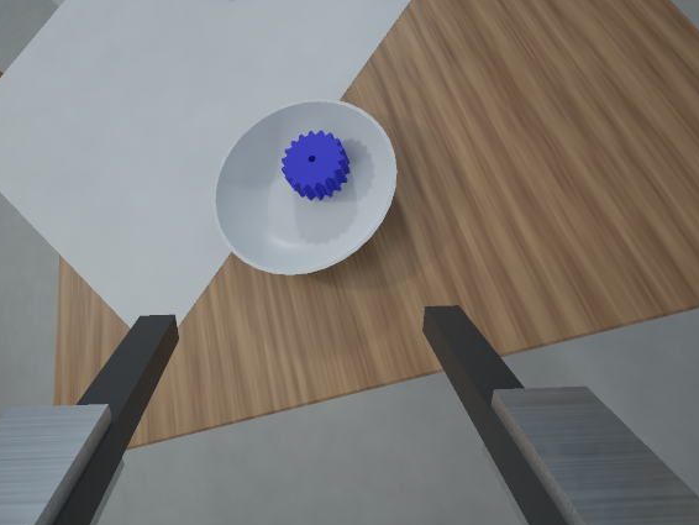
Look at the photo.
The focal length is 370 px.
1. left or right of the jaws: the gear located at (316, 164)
right
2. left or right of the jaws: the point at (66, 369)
left
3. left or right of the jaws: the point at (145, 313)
left
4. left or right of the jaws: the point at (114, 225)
left
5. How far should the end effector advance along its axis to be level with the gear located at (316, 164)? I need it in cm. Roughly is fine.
about 17 cm
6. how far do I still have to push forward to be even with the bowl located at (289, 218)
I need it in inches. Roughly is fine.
about 7 in
